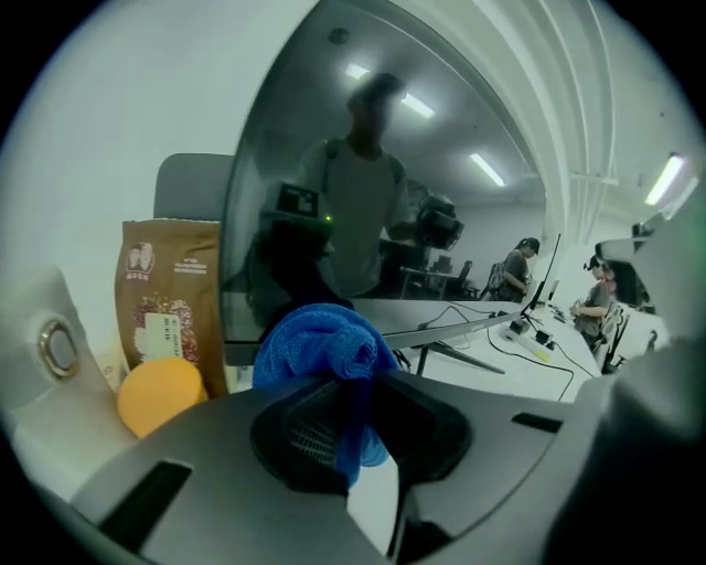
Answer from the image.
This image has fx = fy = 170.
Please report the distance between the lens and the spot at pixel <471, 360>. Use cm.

Roughly 32 cm.

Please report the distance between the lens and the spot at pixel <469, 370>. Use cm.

Roughly 33 cm.

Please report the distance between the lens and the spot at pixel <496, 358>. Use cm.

Roughly 36 cm.

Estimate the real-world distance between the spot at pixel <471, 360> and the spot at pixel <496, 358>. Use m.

The distance is about 0.14 m.

